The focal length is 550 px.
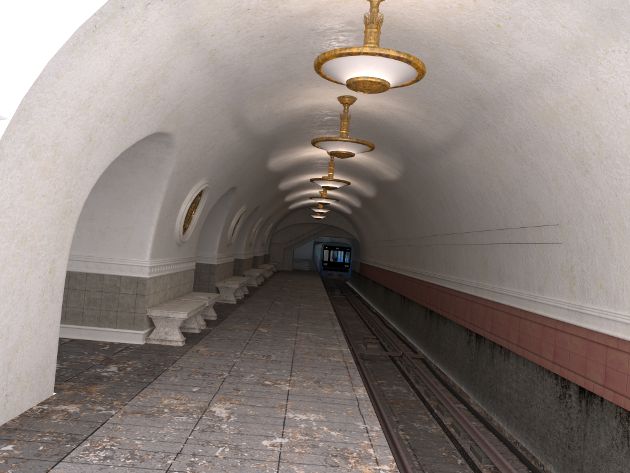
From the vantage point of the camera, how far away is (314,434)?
4770mm

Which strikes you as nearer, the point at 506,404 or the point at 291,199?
the point at 506,404

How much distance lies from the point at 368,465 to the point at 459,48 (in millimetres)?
4220

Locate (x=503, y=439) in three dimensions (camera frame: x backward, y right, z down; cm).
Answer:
(-807, 279, 300)

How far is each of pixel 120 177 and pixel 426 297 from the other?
9291 mm

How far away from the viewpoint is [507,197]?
812cm

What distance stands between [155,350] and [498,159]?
217 inches

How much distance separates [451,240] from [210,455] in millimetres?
8929

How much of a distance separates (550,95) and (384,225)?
15463 millimetres

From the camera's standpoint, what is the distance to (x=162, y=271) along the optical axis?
8802mm

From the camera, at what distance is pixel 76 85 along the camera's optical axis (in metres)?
4.18

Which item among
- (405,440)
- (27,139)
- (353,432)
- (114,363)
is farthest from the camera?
(405,440)

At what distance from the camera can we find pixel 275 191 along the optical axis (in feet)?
61.4

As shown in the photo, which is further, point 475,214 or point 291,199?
point 291,199

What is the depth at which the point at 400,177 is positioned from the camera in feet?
43.4

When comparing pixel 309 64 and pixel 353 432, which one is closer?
pixel 353 432

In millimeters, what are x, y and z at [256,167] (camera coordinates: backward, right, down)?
(-12517, -1334, -1588)

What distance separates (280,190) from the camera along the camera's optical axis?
19050 millimetres

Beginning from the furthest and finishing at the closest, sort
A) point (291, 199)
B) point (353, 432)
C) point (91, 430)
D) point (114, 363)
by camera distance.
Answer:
point (291, 199)
point (114, 363)
point (353, 432)
point (91, 430)

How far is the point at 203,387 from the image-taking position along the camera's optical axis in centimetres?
595

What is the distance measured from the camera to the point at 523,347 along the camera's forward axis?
8.01 m

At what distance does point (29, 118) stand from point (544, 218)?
605 cm

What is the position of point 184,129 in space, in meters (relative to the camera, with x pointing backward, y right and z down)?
(-6.91, -1.65, -1.36)
